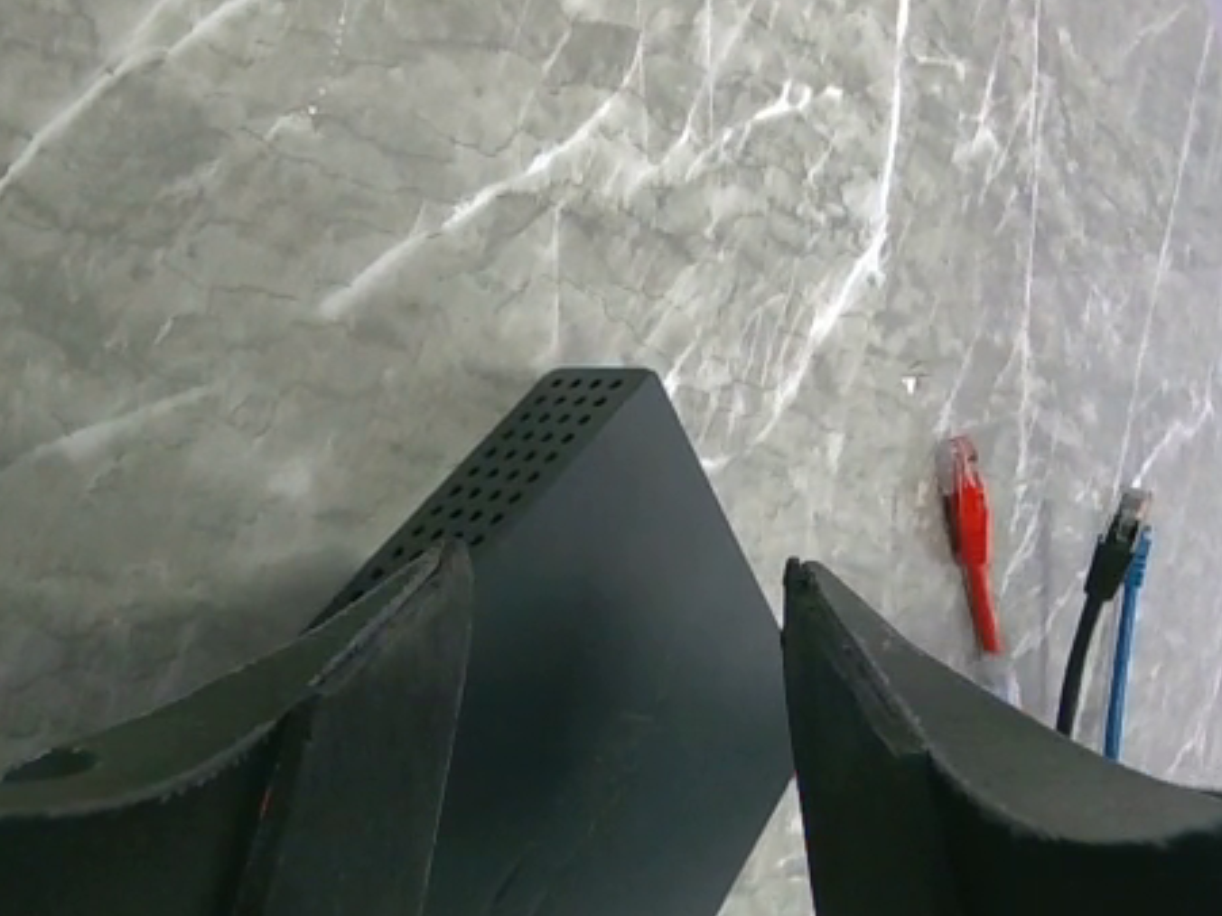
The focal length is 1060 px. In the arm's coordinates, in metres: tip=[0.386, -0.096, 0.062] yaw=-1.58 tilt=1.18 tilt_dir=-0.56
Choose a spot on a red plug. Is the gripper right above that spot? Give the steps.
Red plug: at (960, 472)
Spot straight below the gripper: (506, 566)
Offset right in the picture ≈ 0.210 m
Offset up in the picture ≈ 0.017 m
Picture right, in the arm's axes = (cos(yaw), sin(yaw)) = (cos(-1.58), sin(-1.58)) = (-0.009, -1.000)
Picture up, in the arm's axes = (-sin(yaw), cos(yaw)) = (1.000, -0.009)
Move = offset right × picture right + offset up × picture up = 0.210 × (-0.009, -1.000) + 0.017 × (1.000, -0.009) = (0.015, -0.210) m
Target = tip + move = (0.386, -0.096) + (0.015, -0.210) = (0.401, -0.306) m
Length of the move = √(0.015² + (-0.210)²) = 0.211 m
Lined up (within 0.02 m)? 0.211 ≥ 0.02, so no
